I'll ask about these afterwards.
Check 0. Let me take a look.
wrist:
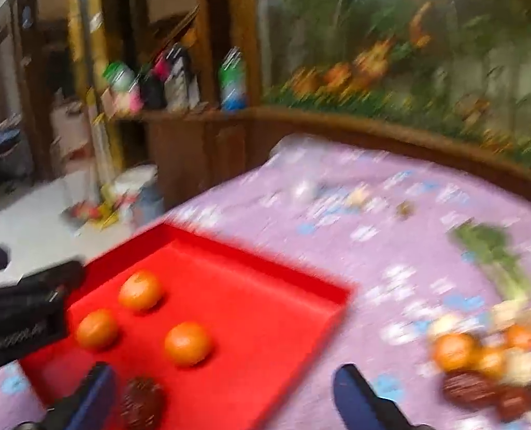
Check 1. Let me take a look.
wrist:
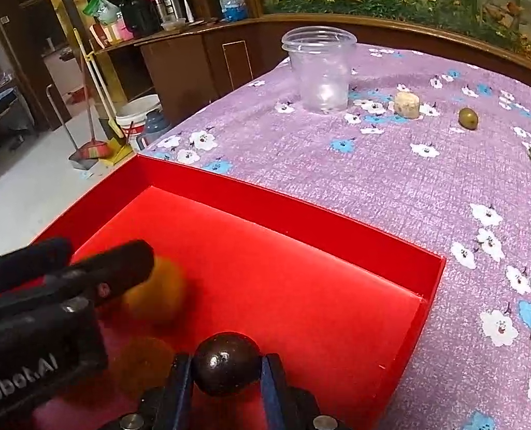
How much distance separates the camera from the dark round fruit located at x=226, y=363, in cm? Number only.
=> 10
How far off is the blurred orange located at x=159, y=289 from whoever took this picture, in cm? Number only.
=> 15
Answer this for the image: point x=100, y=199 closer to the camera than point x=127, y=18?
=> yes
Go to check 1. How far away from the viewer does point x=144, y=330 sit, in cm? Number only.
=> 16
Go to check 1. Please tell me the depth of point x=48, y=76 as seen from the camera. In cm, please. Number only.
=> 272
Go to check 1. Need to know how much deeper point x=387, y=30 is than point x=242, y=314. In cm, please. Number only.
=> 82
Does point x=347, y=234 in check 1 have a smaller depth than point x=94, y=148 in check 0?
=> yes
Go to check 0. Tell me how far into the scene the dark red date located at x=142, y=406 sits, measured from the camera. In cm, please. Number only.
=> 16
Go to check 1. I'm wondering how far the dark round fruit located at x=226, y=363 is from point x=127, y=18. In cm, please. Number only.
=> 171
